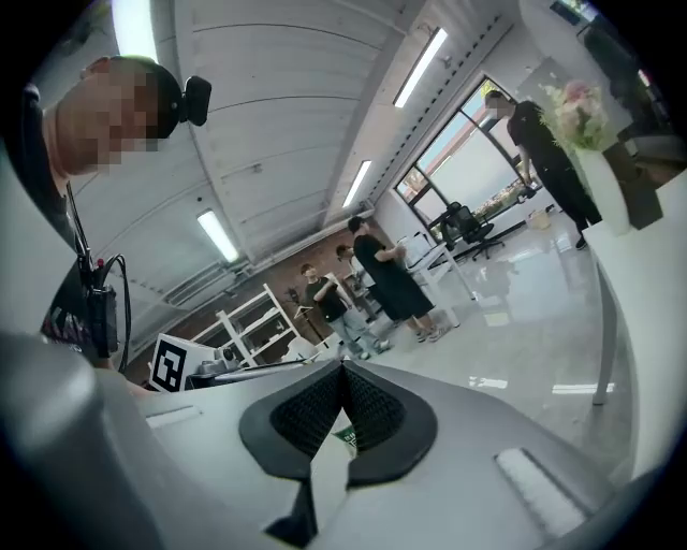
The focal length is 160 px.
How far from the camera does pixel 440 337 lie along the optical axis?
59.57 inches

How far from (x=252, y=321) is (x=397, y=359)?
9.744ft

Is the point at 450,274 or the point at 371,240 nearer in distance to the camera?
the point at 371,240

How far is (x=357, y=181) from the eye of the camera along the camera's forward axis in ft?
8.872

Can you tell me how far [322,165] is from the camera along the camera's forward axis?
7.658 feet

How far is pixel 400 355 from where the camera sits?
68.53 inches

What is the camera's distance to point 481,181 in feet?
7.914

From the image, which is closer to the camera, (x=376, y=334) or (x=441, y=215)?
(x=376, y=334)

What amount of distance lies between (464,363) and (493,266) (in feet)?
5.813

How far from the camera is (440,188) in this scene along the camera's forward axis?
3210 millimetres

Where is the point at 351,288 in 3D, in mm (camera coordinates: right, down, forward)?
(208, 236, 4055)

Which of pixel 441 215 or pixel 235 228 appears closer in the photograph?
pixel 235 228

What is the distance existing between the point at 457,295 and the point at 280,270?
3.556 m

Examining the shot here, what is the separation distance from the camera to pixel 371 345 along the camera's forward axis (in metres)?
2.217

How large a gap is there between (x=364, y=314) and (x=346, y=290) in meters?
0.757

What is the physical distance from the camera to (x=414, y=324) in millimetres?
1739

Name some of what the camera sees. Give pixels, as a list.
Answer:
- thin white scrap (341, 439)

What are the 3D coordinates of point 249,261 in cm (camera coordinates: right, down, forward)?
(-198.9, -37.3, 315.2)
